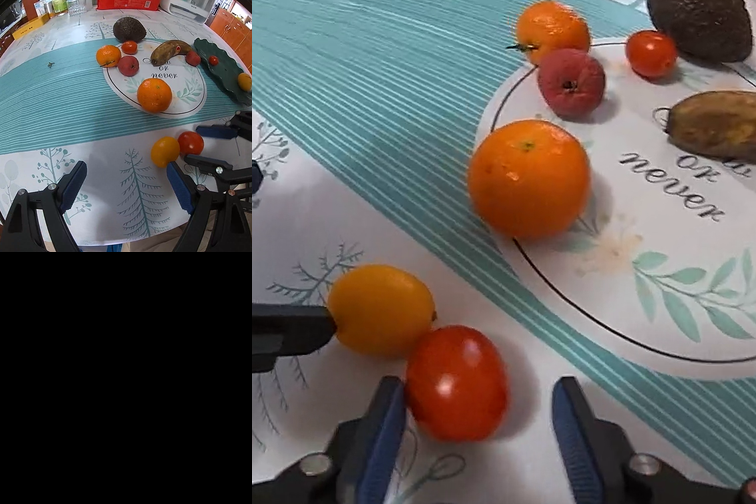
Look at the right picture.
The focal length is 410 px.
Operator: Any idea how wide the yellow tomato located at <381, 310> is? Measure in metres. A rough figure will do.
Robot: roughly 0.04 metres
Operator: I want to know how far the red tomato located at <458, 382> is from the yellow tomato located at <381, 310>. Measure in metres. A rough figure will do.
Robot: They're about 0.03 metres apart.
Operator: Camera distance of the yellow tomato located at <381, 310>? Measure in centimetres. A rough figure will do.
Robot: 13 centimetres from the camera.
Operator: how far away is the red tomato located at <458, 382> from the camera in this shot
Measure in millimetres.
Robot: Around 113 millimetres.
